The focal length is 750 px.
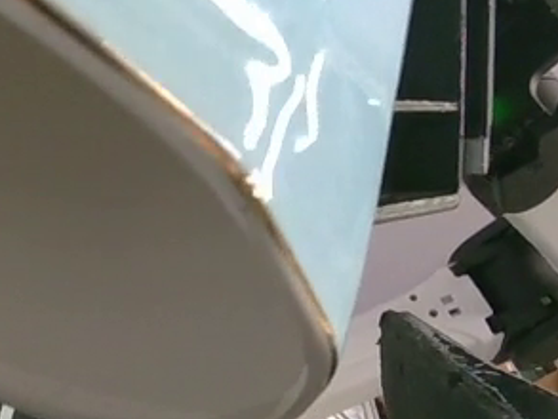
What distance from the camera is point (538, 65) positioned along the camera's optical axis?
288 mm

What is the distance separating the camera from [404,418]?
130mm

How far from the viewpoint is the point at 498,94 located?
0.291 m

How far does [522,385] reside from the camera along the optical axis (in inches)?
4.08

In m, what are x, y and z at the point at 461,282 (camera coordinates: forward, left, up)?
(0.531, -0.125, -0.051)

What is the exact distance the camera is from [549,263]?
515mm

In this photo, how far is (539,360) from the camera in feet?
1.751

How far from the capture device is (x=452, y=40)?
7.24 inches

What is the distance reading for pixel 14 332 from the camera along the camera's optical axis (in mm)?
87

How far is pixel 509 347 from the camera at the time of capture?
514 millimetres
